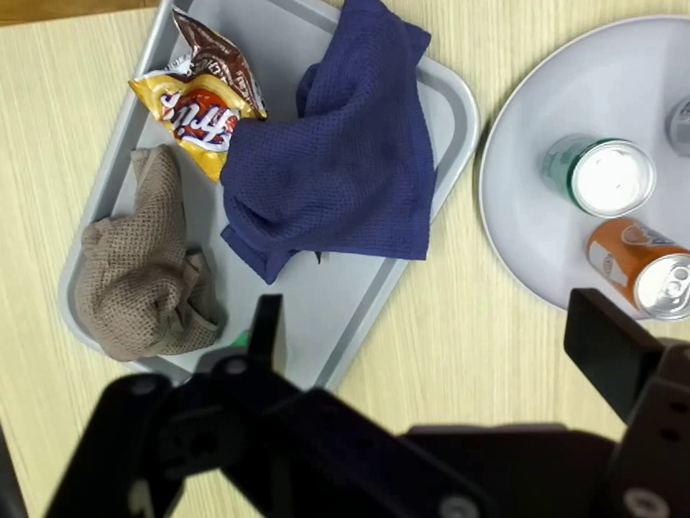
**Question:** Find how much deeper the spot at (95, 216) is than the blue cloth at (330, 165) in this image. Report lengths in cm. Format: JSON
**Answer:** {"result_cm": 8.7}

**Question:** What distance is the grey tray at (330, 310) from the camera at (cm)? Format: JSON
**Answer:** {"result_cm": 53.4}

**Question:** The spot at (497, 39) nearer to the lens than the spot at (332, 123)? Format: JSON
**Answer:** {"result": false}

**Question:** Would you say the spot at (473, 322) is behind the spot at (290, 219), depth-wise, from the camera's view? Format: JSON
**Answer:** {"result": true}

